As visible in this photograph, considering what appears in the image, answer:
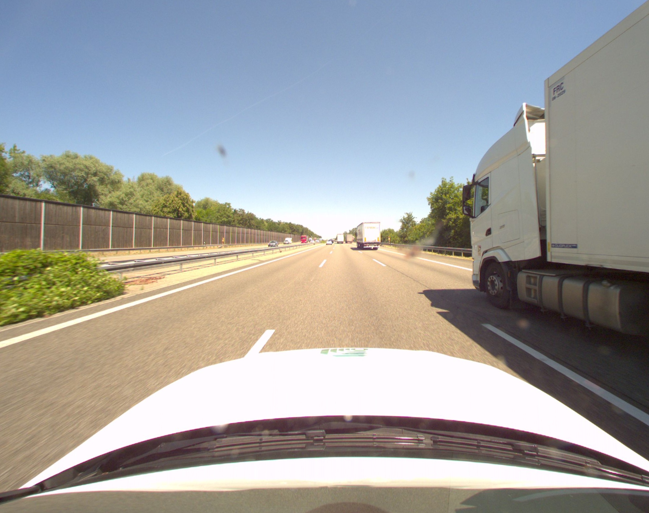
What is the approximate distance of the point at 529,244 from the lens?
197 inches

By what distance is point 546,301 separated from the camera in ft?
15.3

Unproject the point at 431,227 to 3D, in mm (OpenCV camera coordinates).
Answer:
(16532, -4438, 44048)

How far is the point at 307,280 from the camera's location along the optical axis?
1129 cm

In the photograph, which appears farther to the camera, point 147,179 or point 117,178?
point 147,179

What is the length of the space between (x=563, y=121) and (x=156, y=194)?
71517 mm

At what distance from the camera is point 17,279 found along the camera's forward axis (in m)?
7.09

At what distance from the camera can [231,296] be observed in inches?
323

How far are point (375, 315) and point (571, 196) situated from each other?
3730 mm

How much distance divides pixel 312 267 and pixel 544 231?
41.6ft

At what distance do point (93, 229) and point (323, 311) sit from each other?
126ft

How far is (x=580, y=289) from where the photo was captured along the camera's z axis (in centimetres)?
407

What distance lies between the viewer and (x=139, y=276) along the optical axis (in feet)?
42.2

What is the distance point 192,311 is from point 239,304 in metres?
1.05

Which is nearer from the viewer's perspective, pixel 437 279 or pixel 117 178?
pixel 437 279

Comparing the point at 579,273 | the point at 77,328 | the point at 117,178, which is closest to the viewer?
the point at 579,273

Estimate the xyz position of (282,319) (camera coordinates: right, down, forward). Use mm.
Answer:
(-805, 1188, 5845)

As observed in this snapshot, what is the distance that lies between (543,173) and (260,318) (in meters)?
5.62

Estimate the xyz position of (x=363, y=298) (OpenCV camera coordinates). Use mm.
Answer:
(1031, 1048, 7590)

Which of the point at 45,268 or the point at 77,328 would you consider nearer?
the point at 77,328

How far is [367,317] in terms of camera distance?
5.81 m

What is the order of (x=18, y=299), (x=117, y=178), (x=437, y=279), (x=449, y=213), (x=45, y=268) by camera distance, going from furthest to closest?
(x=117, y=178) > (x=449, y=213) > (x=437, y=279) > (x=45, y=268) > (x=18, y=299)

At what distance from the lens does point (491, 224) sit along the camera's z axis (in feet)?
20.7
